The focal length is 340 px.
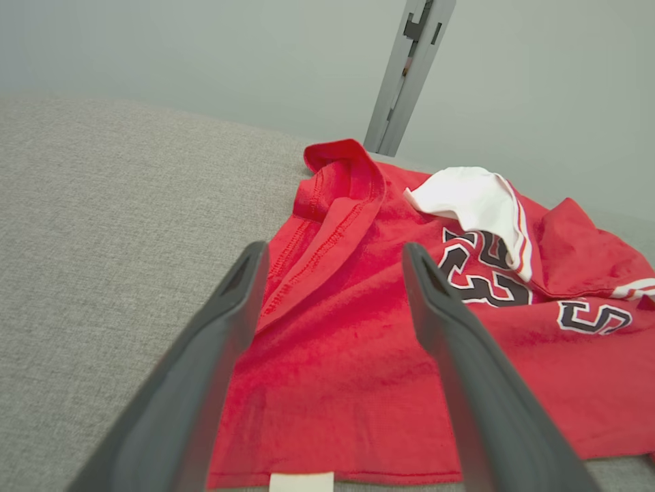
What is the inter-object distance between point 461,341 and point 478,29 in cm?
67.1

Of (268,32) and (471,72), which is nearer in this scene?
(268,32)

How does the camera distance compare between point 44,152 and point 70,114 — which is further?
point 70,114

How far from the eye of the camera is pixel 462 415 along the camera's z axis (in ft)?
0.218

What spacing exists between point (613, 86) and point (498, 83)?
0.236 metres

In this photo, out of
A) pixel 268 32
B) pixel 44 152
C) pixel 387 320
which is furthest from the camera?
pixel 268 32

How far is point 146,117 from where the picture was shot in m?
0.333

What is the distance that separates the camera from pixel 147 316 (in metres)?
0.169

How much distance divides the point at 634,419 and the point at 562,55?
0.655 meters

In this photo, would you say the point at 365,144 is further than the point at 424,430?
Yes

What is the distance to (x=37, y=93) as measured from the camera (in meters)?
0.328

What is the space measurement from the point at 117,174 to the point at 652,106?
95.0 cm

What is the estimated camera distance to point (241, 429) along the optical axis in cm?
14.1

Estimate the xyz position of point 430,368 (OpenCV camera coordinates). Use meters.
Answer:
(0.053, 0.063, 0.173)

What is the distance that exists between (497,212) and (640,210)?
0.845 m

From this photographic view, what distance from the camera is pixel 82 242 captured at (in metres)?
0.191

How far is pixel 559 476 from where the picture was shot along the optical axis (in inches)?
1.98

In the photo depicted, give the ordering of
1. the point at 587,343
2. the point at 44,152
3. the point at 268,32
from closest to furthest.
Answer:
the point at 587,343, the point at 44,152, the point at 268,32

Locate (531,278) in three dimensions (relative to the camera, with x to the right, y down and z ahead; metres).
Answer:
(0.143, 0.023, 0.232)

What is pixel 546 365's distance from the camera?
0.195m

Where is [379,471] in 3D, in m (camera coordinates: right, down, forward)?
(0.022, 0.096, 0.141)

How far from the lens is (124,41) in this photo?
1.816ft

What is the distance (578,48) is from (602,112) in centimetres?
15.6
